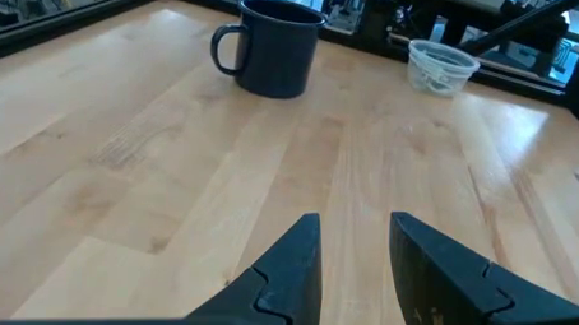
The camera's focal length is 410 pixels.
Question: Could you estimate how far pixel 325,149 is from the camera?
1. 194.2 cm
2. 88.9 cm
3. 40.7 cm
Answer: 3. 40.7 cm

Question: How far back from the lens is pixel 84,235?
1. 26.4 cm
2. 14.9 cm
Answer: 1. 26.4 cm

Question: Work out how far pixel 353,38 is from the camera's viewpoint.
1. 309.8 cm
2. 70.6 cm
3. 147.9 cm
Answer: 2. 70.6 cm

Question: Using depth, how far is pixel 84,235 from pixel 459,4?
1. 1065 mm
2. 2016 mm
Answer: 1. 1065 mm

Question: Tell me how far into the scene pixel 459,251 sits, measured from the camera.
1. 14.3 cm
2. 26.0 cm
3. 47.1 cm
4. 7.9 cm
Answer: 4. 7.9 cm

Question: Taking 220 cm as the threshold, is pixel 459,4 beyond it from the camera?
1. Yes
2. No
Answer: 2. No

